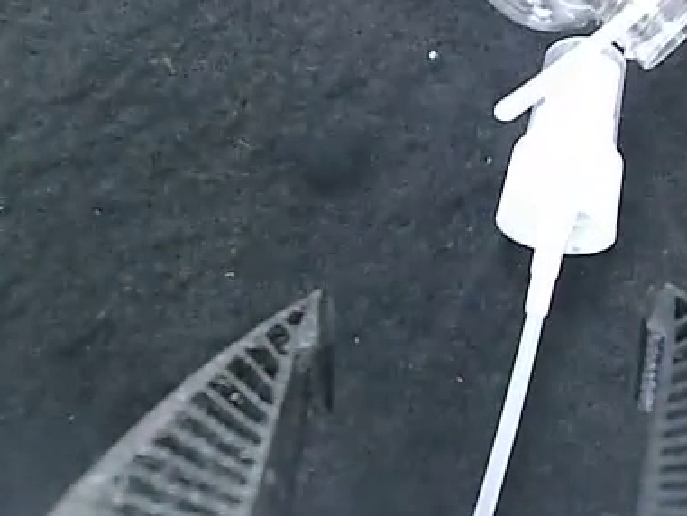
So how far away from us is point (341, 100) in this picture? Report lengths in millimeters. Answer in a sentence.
Point (341, 100) is at a depth of 177 millimeters.
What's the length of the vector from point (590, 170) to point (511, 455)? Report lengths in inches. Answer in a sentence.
The direct distance between point (590, 170) and point (511, 455) works out to 2.2 inches.
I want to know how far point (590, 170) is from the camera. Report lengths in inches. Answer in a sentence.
The camera is separated from point (590, 170) by 6.1 inches.
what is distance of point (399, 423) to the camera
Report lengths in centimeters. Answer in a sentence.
The z-distance from the camera to point (399, 423) is 15.8 centimeters.
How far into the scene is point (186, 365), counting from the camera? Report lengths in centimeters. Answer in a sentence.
Relative to the camera, point (186, 365) sits at a depth of 16.3 centimeters.
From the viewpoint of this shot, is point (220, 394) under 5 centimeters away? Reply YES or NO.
NO.
